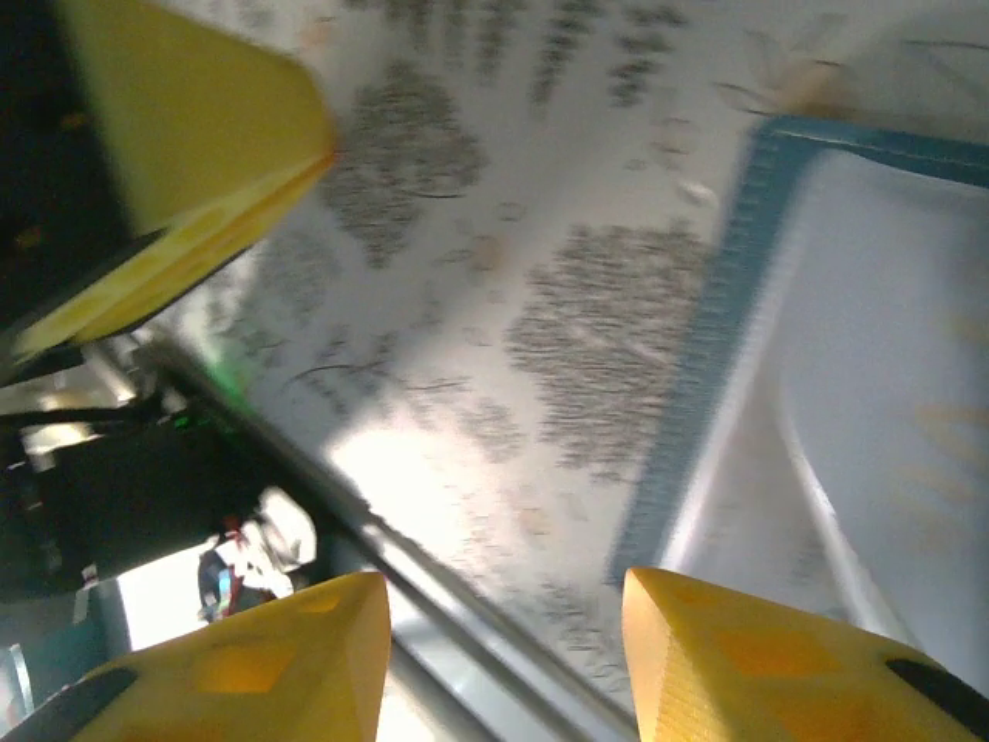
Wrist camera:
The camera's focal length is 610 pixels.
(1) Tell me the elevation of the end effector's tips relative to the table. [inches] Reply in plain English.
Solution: To bring its tips level with the table, the hand must descend 2.1 in.
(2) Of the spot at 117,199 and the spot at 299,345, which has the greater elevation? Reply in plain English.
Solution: The one that's higher is the spot at 117,199.
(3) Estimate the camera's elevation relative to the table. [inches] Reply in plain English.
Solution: The camera is 4.5 in above the table.
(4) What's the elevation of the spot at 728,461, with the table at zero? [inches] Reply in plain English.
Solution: Relative to the table, the height of the spot at 728,461 is 0.0 in.
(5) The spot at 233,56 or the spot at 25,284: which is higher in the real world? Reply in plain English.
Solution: The one that's higher is the spot at 25,284.
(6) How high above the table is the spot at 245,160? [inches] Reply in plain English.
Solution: The spot at 245,160 is 2.7 in above the table.
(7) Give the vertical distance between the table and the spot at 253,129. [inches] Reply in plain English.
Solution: Measured up from the table, the spot at 253,129 is at 2.6 in.
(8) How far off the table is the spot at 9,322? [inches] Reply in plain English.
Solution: The spot at 9,322 is 3.9 in above the table.
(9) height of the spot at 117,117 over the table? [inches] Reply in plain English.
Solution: Relative to the table, the height of the spot at 117,117 is 3.3 in.
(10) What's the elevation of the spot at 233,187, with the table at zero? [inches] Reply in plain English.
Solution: The spot at 233,187 is 2.8 in above the table.
